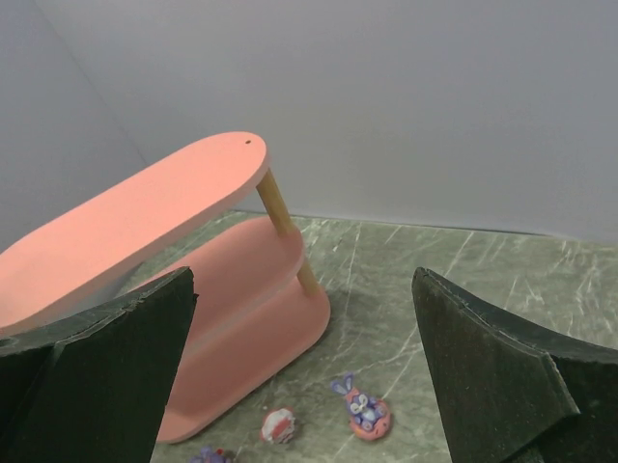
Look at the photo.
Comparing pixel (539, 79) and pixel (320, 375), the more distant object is pixel (320, 375).
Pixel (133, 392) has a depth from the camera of 10.0 cm.
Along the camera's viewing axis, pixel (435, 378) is 12.0 cm out.
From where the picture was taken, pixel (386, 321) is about 67.8 cm away.
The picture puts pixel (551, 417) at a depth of 6.1 cm.
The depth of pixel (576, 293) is 62.1 cm.
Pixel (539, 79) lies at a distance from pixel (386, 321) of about 44.7 cm.
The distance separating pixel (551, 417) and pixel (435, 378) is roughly 6.2 cm.
